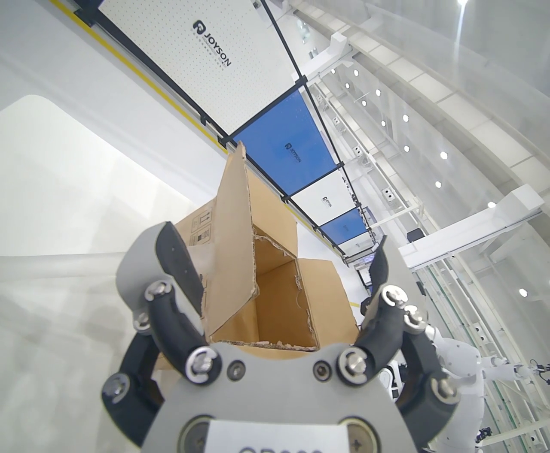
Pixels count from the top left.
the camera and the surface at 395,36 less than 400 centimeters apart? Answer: no
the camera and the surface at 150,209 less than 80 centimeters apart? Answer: yes
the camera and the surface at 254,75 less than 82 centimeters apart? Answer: no
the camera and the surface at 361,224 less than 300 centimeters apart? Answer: no
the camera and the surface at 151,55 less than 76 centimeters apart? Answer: no
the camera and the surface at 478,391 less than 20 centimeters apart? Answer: no
